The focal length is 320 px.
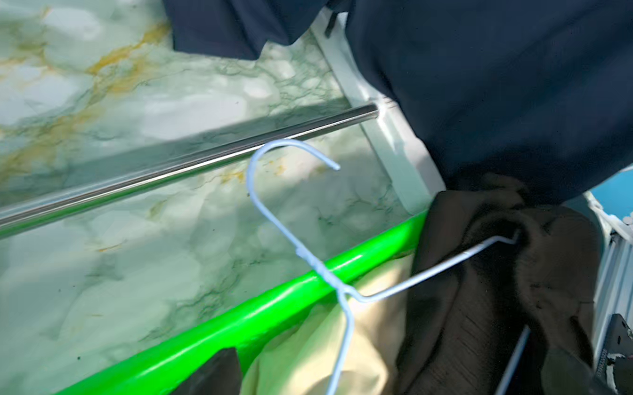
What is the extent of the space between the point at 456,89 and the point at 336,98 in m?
0.148

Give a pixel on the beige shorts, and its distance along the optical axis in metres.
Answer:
[310, 375], 0.190 metres

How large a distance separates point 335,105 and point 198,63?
138mm

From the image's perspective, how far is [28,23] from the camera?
0.937ft

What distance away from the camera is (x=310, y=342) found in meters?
0.198

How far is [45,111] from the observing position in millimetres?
272

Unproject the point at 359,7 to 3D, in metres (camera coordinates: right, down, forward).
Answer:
(0.037, -0.148, 0.257)

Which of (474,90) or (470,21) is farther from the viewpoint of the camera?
(474,90)

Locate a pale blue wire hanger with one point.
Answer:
(344, 288)

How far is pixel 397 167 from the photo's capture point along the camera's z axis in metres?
0.346

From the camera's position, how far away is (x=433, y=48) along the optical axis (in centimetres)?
24.7

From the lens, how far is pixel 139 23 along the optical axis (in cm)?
31.5

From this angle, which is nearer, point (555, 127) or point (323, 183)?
point (555, 127)

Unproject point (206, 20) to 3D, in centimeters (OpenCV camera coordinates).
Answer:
(-9.6, -15.3, 31.4)

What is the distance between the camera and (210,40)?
321mm

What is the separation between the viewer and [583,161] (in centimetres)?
23.0

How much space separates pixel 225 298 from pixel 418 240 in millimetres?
155

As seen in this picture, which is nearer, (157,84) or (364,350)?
(364,350)

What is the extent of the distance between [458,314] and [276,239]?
0.167 metres
